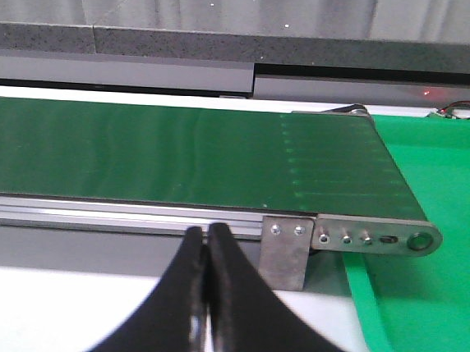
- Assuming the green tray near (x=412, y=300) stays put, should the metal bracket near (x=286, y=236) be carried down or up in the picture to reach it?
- down
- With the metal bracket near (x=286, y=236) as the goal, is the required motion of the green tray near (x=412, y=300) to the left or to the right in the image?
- left
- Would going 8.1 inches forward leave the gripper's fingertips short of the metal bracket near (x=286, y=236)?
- no
